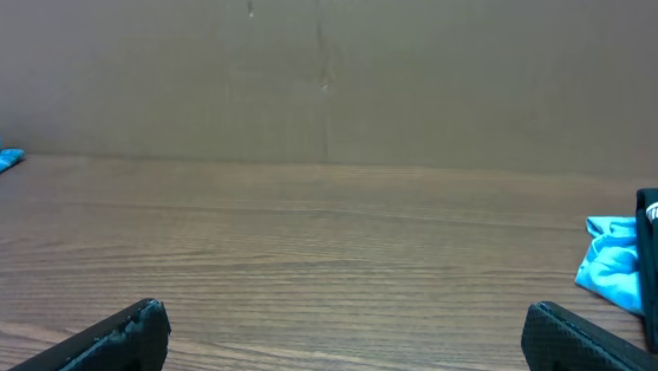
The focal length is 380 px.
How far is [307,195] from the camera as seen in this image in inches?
21.81

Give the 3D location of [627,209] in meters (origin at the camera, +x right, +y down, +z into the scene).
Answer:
(0.389, 0.032, 0.478)

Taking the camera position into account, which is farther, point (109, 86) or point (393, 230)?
point (109, 86)

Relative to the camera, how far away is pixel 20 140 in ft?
2.434

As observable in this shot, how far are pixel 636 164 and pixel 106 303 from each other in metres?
0.715

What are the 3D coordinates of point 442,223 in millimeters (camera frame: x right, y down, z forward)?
(141, 47, 470)

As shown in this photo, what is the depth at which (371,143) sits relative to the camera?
2.029 ft

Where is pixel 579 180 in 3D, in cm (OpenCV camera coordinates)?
(37.8, -0.8, 55.8)

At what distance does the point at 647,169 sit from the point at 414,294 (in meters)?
0.464

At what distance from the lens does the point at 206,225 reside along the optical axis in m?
0.494

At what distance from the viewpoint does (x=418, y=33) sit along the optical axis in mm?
532

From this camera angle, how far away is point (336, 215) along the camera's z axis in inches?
19.67

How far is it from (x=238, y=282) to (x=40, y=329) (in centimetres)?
17.1

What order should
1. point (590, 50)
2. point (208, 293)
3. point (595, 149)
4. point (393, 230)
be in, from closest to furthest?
1. point (208, 293)
2. point (393, 230)
3. point (590, 50)
4. point (595, 149)

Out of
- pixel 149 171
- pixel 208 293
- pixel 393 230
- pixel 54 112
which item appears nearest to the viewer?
pixel 208 293

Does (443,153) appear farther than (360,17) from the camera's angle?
Yes

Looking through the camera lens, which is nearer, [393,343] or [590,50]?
[393,343]

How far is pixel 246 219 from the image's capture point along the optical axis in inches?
19.72

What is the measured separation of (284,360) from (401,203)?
278 mm

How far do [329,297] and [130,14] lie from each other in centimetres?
52.9

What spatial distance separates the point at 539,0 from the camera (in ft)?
1.594

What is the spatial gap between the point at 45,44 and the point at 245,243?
51.2 centimetres

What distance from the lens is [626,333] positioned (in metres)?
0.307
